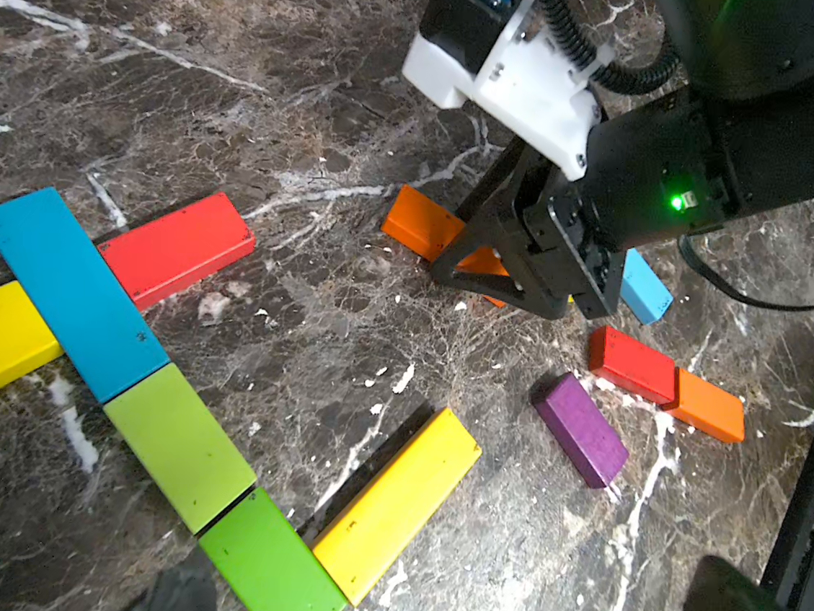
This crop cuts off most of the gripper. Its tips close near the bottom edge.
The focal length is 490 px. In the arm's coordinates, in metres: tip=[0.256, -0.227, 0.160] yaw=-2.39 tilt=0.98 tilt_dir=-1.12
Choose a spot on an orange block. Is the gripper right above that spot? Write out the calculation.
Orange block: at (419, 223)
Where the gripper would land: (314, 566)
Gap right in the image ≈ 0.042 m
Gap up in the image ≈ 0.170 m
Image right, in the arm's axes = (cos(yaw), sin(yaw)) = (cos(-2.39), sin(-2.39)) = (-0.731, -0.683)
Image up, in the arm's axes = (-sin(yaw), cos(yaw)) = (0.683, -0.731)
Move = gap right * image right + gap up * image up = 0.042 * (-0.731, -0.683) + 0.170 * (0.683, -0.731) = (0.085, -0.153) m
New position = tip + move = (0.256, -0.227) + (0.085, -0.153) = (0.341, -0.380) m
Distance to move = sqrt(0.085^2 + (-0.153)^2) = 0.175 m
Lined up (within 0.02 m)? 0.175 >= 0.02, so no
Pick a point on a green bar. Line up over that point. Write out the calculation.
Green bar: at (269, 573)
Where the gripper would land: (314, 566)
Gap right in the image ≈ -0.018 m
Gap up in the image ≈ -0.002 m
Image right, in the arm's axes = (cos(yaw), sin(yaw)) = (cos(-2.39), sin(-2.39)) = (-0.731, -0.683)
Image up, in the arm's axes = (-sin(yaw), cos(yaw)) = (0.683, -0.731)
Move = gap right * image right + gap up * image up = -0.018 * (-0.731, -0.683) + (-0.002) * (0.683, -0.731) = (0.012, 0.014) m
New position = tip + move = (0.256, -0.227) + (0.012, 0.014) = (0.268, -0.213) m
Distance to move = sqrt(0.012^2 + 0.014^2) = 0.018 m
Lined up to begin with (within 0.02 m)? 0.018 < 0.02, so yes
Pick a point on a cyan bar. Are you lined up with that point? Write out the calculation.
Cyan bar: at (71, 293)
Where the gripper would land: (314, 566)
Gap right in the image ≈ -0.111 m
Gap up in the image ≈ 0.096 m
Image right, in the arm's axes = (cos(yaw), sin(yaw)) = (cos(-2.39), sin(-2.39)) = (-0.731, -0.683)
Image up, in the arm's axes = (-sin(yaw), cos(yaw)) = (0.683, -0.731)
Move = gap right * image right + gap up * image up = -0.111 * (-0.731, -0.683) + 0.096 * (0.683, -0.731) = (0.147, 0.006) m
New position = tip + move = (0.256, -0.227) + (0.147, 0.006) = (0.403, -0.221) m
Distance to move = sqrt(0.147^2 + 0.006^2) = 0.147 m
Lined up (within 0.02 m)? 0.147 >= 0.02, so no
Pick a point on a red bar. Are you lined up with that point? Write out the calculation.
Red bar: at (175, 248)
Where the gripper would land: (314, 566)
Gap right in the image ≈ -0.078 m
Gap up in the image ≈ 0.124 m
Image right, in the arm's axes = (cos(yaw), sin(yaw)) = (cos(-2.39), sin(-2.39)) = (-0.731, -0.683)
Image up, in the arm's axes = (-sin(yaw), cos(yaw)) = (0.683, -0.731)
Move = gap right * image right + gap up * image up = -0.078 * (-0.731, -0.683) + 0.124 * (0.683, -0.731) = (0.142, -0.037) m
New position = tip + move = (0.256, -0.227) + (0.142, -0.037) = (0.398, -0.264) m
Distance to move = sqrt(0.142^2 + (-0.037)^2) = 0.147 m
Lined up (within 0.02 m)? 0.147 >= 0.02, so no
